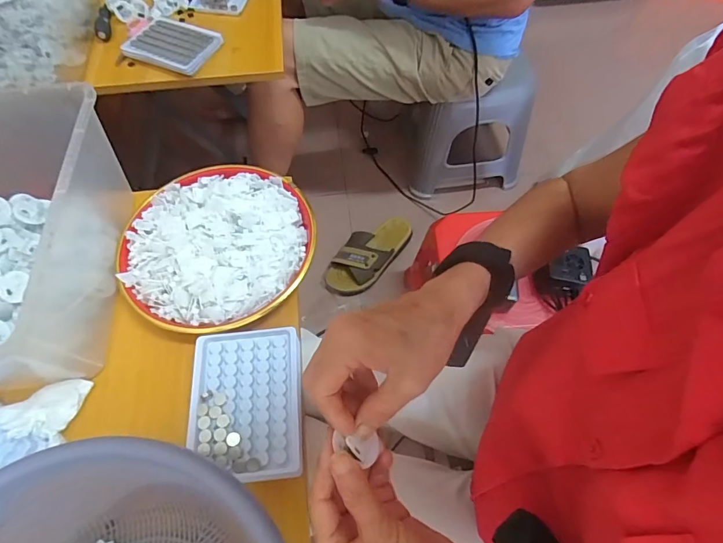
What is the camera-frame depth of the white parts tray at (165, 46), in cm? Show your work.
Edge pixels: (120, 47), (223, 40)
True span across the view ≈ 16.6 cm
Span in pixels = √((223 - 120)² + (47 - 40)²) = 103 px
Focal length ≈ 410 px
Distance from the camera = focal length · true span / span in pixels = 410 · 16.6 / 103 = 66.1 cm
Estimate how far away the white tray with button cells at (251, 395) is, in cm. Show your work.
Edge pixels: (244, 331), (244, 483)
True span across the view ≈ 14.0 cm
Span in pixels = 483 - 331 = 152 px
Distance from the camera = focal length · true span / span in pixels = 410 · 14.0 / 152 = 37.8 cm
